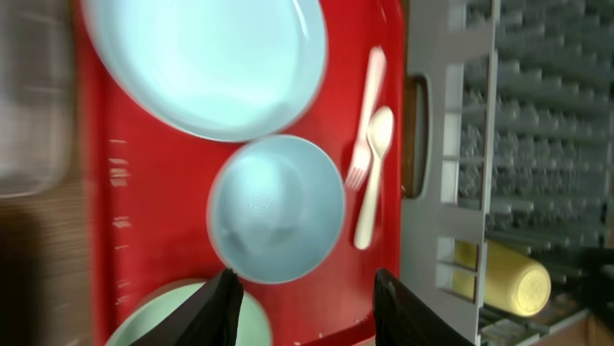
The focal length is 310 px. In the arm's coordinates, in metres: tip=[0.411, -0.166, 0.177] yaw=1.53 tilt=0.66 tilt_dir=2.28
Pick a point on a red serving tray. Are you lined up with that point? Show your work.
Red serving tray: pixel (152, 164)
Where the gripper would land if lowered straight down: (193, 207)
Offset right in the picture ≈ -0.031 m
Offset up in the picture ≈ 0.035 m
Picture right, in the arm's axes = (cos(yaw), sin(yaw)) = (cos(1.53), sin(1.53)) = (0.041, 0.999)
Picture up, in the arm's axes = (-sin(yaw), cos(yaw)) = (-0.999, 0.041)
Move = offset right * picture right + offset up * picture up = -0.031 * (0.041, 0.999) + 0.035 * (-0.999, 0.041) = (-0.036, -0.030) m
New position = tip + move = (0.411, -0.166) + (-0.036, -0.030) = (0.375, -0.196) m
Distance to move = sqrt((-0.036)^2 + (-0.030)^2) = 0.047 m
Lined up (within 0.02 m)? 0.047 >= 0.02, so no
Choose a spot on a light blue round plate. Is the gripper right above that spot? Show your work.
Light blue round plate: pixel (216, 61)
Where the gripper would land if lowered straight down: (193, 207)
Offset right in the picture ≈ 0.017 m
Offset up in the picture ≈ 0.122 m
Picture right, in the arm's axes = (cos(yaw), sin(yaw)) = (cos(1.53), sin(1.53)) = (0.041, 0.999)
Picture up, in the arm's axes = (-sin(yaw), cos(yaw)) = (-0.999, 0.041)
Move = offset right * picture right + offset up * picture up = 0.017 * (0.041, 0.999) + 0.122 * (-0.999, 0.041) = (-0.121, 0.022) m
New position = tip + move = (0.411, -0.166) + (-0.121, 0.022) = (0.290, -0.144) m
Distance to move = sqrt((-0.121)^2 + 0.022^2) = 0.123 m
Lined up (within 0.02 m)? 0.123 >= 0.02, so no
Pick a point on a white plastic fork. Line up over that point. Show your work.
White plastic fork: pixel (376, 66)
Where the gripper would land if lowered straight down: (193, 207)
Offset right in the picture ≈ 0.188 m
Offset up in the picture ≈ 0.145 m
Picture right, in the arm's axes = (cos(yaw), sin(yaw)) = (cos(1.53), sin(1.53)) = (0.041, 0.999)
Picture up, in the arm's axes = (-sin(yaw), cos(yaw)) = (-0.999, 0.041)
Move = offset right * picture right + offset up * picture up = 0.188 * (0.041, 0.999) + 0.145 * (-0.999, 0.041) = (-0.137, 0.194) m
New position = tip + move = (0.411, -0.166) + (-0.137, 0.194) = (0.274, 0.028) m
Distance to move = sqrt((-0.137)^2 + 0.194^2) = 0.237 m
Lined up already (within 0.02 m)? 0.237 >= 0.02, so no
